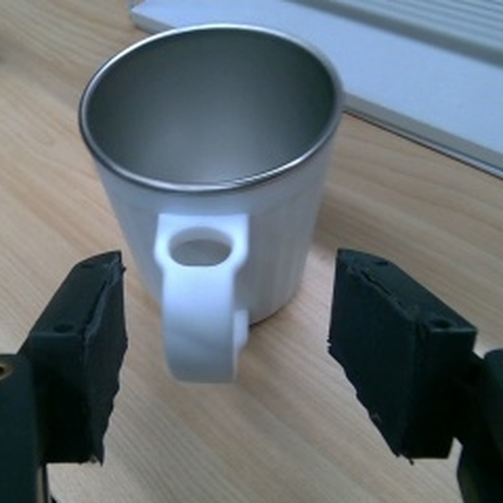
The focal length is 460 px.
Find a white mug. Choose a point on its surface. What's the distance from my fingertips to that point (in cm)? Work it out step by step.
Where the fingertips would meet: pixel (226, 277), depth: about 11.2 cm
White mug: pixel (210, 105), depth: about 19.0 cm
Forward = object depth - fingertip depth = 19.0 - 11.2 = 7.8 cm
Right of the fingertips: about 0.0 cm
Down from the fingertips: about -6.7 cm
Distance = sqrt(forward^2 + right^2 + down^2) = sqrt(7.8^2 + 0.0^2 + (-6.7)^2) = 10.3 cm
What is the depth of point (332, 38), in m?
0.306
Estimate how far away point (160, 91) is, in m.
0.184
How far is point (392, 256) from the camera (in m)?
0.222
